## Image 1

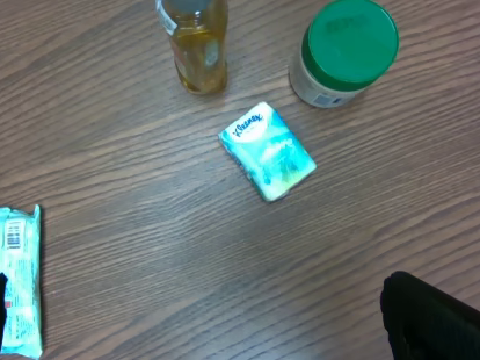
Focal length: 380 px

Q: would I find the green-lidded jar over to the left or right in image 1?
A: right
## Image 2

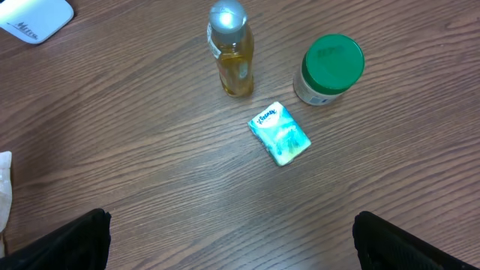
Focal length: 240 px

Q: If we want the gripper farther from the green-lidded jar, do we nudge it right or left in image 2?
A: left
